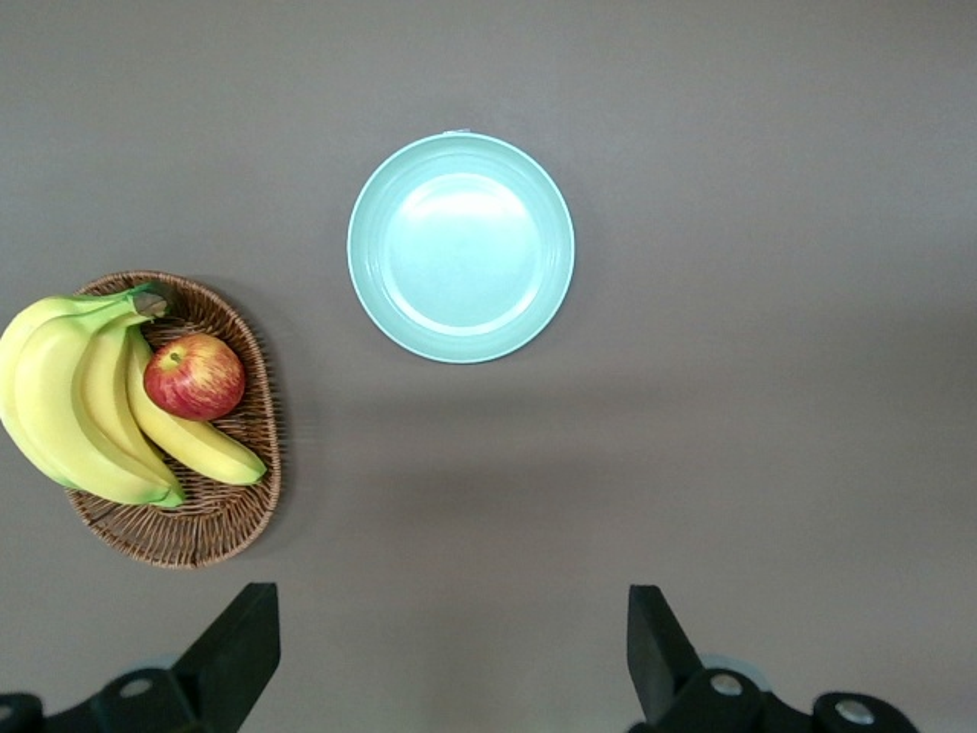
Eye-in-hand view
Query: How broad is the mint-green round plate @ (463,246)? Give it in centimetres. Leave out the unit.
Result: 19.8
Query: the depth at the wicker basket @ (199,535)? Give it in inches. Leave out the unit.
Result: 22.5
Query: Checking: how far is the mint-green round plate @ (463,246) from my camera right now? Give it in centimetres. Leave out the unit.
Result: 53.1
